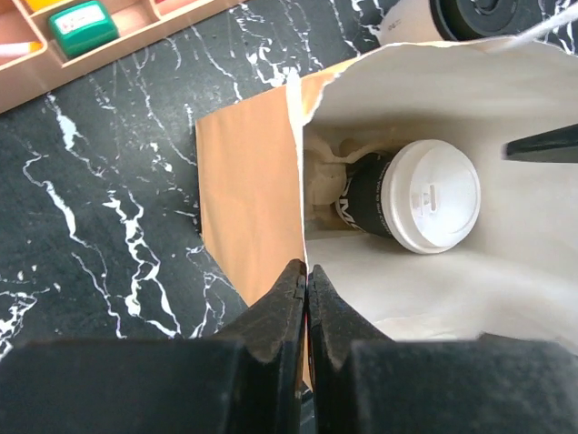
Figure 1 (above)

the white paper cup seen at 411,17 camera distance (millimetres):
351
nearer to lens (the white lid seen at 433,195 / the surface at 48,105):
white lid seen at 433,195
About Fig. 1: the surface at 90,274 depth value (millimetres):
357
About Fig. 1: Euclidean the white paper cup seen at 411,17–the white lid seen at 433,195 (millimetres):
187
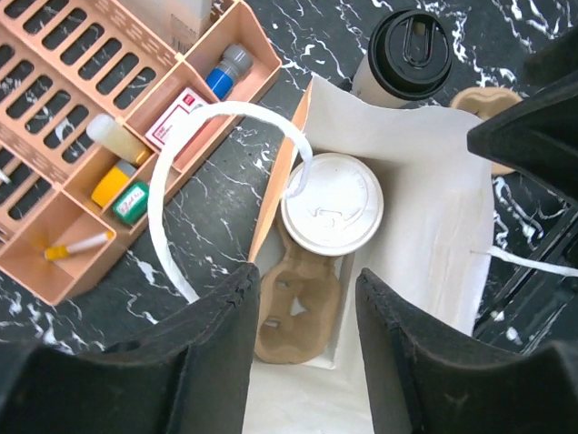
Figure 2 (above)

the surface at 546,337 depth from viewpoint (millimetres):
512
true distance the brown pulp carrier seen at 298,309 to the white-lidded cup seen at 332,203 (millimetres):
151
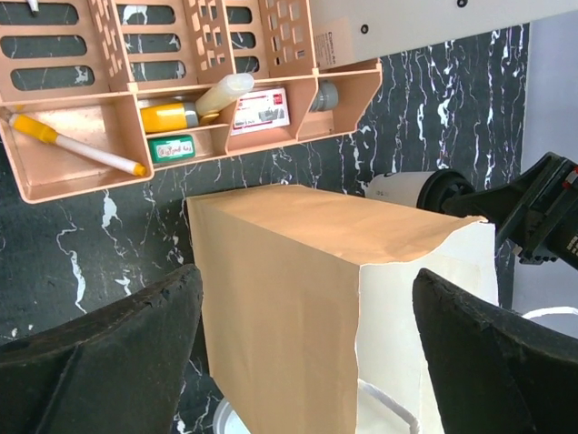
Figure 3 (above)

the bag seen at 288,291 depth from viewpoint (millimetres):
243
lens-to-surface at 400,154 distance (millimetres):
557
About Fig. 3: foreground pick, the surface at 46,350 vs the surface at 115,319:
surface at 46,350
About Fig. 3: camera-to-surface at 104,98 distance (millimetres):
286
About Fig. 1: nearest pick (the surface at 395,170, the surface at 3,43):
surface at 395,170
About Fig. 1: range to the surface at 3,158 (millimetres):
327
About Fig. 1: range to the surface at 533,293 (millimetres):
231
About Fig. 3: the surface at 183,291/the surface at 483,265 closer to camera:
surface at 183,291
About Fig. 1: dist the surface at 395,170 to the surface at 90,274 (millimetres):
278
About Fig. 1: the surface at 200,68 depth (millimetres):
366
